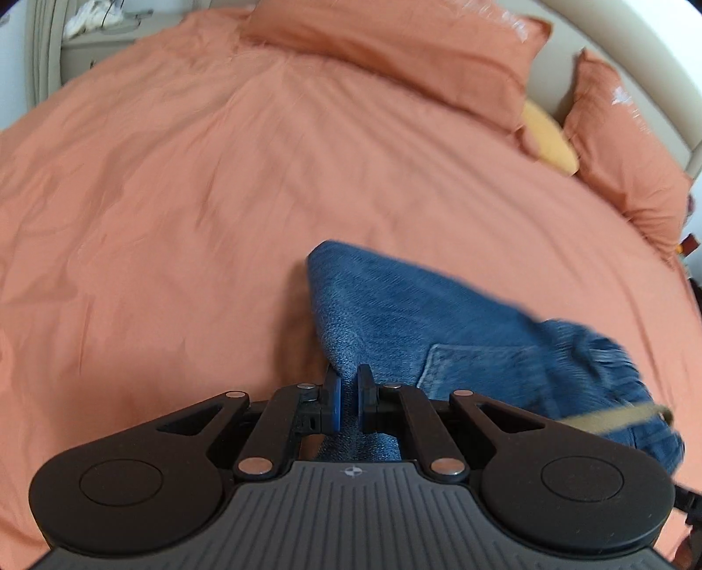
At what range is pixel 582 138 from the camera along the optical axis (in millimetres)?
681

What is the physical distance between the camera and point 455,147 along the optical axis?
47.8 cm

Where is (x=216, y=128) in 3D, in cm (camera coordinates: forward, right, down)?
(31.4, -15.4, -18.5)

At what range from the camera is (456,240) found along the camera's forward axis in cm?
33.0

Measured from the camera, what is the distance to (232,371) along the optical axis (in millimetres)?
175

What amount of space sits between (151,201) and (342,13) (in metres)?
0.639

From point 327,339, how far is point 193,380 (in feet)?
0.276

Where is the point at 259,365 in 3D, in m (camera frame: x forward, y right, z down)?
(0.182, -0.054, 0.044)

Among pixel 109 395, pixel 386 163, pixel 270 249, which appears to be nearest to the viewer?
pixel 109 395

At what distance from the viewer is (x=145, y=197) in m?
0.225

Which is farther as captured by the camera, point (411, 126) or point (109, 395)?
point (411, 126)

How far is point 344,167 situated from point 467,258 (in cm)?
16.3

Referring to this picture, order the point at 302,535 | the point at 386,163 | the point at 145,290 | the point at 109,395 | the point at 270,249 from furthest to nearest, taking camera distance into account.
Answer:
the point at 386,163, the point at 270,249, the point at 145,290, the point at 109,395, the point at 302,535

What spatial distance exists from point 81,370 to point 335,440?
5.96 inches

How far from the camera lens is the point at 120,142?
0.248 meters

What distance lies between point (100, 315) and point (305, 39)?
2.345ft

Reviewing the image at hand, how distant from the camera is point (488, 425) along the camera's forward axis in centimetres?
7.2

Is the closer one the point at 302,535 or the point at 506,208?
the point at 302,535

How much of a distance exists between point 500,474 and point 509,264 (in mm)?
333

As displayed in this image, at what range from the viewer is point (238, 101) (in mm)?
363

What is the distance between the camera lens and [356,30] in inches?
21.47

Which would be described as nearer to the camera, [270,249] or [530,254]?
[270,249]

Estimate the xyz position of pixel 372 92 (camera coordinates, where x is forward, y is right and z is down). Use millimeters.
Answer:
(509, 38, -358)
